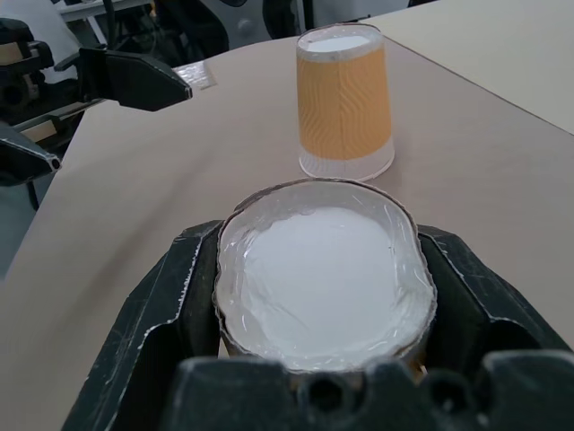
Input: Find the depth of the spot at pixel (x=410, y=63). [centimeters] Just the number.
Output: 38.8
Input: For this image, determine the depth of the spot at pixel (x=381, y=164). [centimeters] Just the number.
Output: 24.0
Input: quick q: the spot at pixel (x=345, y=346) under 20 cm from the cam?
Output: yes
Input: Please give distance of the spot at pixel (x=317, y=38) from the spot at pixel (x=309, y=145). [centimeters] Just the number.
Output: 6.6
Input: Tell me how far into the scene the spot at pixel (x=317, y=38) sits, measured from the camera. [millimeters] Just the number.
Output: 221
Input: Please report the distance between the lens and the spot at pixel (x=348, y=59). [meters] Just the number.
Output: 0.199
